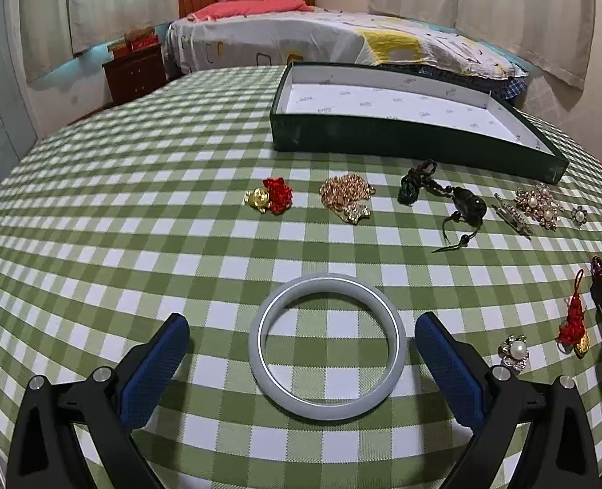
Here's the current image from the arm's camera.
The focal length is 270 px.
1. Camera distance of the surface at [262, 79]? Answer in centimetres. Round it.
about 42 centimetres
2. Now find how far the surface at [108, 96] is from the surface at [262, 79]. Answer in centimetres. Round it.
about 219 centimetres
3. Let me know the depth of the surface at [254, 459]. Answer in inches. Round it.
about 3 inches
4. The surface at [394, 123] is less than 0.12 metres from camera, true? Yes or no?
no
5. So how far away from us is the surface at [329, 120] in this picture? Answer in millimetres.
about 193 millimetres
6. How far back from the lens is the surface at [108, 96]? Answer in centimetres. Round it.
about 164 centimetres
